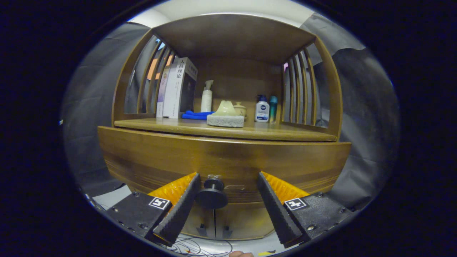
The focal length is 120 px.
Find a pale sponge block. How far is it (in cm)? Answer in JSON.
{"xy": [232, 121], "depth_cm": 20.4}
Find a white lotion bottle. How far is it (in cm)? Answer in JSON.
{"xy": [207, 95], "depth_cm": 45.2}
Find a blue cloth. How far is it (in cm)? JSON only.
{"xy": [191, 115], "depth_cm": 36.2}
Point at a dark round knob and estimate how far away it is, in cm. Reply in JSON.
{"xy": [210, 197], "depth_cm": 10.5}
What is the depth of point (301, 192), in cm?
8.0
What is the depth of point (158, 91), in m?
0.342
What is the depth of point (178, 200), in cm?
7.7
